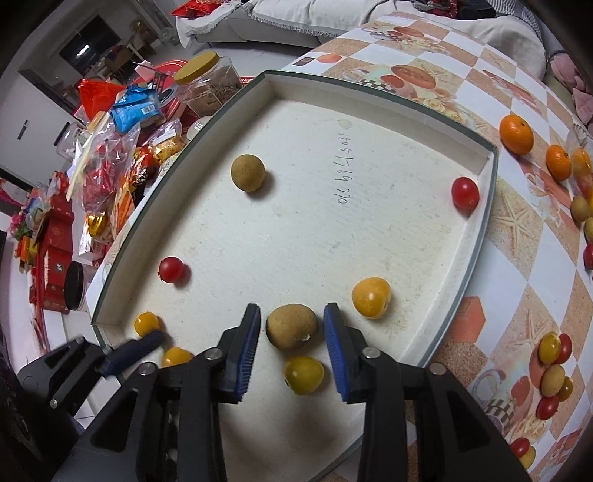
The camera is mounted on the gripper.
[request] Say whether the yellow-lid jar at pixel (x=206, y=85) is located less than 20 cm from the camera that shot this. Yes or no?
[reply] no
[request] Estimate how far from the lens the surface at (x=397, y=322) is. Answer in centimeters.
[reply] 11.7 cm
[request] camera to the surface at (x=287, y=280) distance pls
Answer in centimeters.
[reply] 13.9 cm
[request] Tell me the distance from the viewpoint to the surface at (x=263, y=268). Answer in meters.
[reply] 0.145 m
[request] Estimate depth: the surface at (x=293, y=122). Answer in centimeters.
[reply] 17.5 cm
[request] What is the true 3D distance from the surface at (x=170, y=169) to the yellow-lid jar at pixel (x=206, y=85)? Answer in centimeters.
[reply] 34.0 cm
